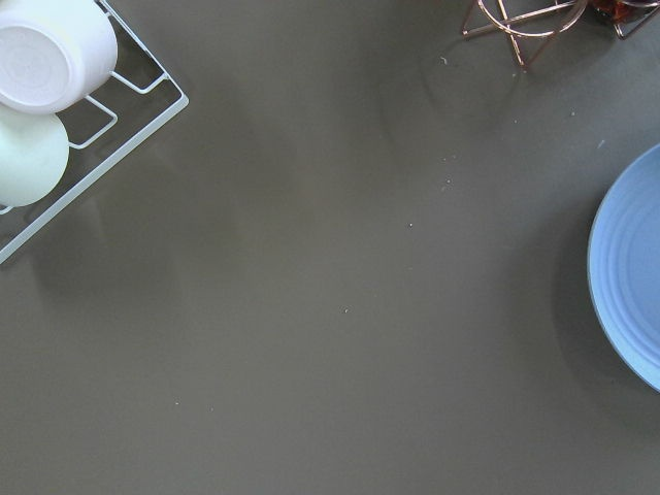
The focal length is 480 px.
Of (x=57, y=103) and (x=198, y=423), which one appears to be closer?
(x=57, y=103)

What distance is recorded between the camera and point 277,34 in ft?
1.387

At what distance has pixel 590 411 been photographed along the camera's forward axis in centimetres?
39.3

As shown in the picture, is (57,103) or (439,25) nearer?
(57,103)

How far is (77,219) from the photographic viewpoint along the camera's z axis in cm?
42.0

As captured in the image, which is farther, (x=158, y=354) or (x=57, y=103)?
(x=158, y=354)

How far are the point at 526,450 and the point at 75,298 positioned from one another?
0.401 meters

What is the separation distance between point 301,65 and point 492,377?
313mm

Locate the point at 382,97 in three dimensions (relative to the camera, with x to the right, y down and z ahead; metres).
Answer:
(0.045, -0.133, 0.416)

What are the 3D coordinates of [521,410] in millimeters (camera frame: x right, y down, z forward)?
(157, 133, 396)

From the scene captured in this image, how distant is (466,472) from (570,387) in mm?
111

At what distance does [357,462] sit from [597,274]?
24.5cm

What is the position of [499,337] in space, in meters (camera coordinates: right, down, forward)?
(0.141, 0.073, 0.400)

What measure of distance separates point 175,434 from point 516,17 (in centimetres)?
46.0

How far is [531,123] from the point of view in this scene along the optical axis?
0.410 metres

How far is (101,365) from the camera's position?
411 mm

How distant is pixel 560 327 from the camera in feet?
1.309

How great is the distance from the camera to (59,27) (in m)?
0.265

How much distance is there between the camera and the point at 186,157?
0.419 meters

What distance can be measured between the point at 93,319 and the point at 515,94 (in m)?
0.412

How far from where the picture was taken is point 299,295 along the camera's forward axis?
0.408 meters
